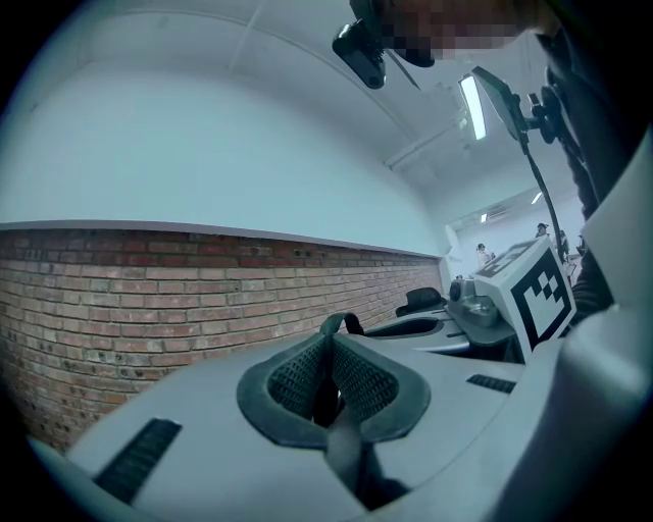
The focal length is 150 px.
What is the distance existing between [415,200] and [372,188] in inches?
59.51

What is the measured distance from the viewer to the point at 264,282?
727 mm

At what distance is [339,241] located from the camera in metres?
0.94

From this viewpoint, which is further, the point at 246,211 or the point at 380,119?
the point at 380,119

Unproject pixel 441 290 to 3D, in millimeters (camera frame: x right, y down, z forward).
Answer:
(2244, 638, 2606)

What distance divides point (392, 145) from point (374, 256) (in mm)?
1919

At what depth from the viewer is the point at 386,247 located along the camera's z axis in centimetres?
127.2

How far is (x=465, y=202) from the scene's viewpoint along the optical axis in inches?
96.20

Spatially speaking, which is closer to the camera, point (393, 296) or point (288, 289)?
point (288, 289)

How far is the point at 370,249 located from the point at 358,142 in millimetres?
1415

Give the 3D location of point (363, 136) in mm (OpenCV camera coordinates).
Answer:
(513, -1709, 1808)

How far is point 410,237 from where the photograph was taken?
1.75 metres

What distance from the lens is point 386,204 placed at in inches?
60.11

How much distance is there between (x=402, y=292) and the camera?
5.055ft

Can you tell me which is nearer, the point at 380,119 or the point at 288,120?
the point at 288,120

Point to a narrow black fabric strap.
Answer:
[344, 324]

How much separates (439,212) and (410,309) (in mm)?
2830

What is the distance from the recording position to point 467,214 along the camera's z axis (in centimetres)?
243.4
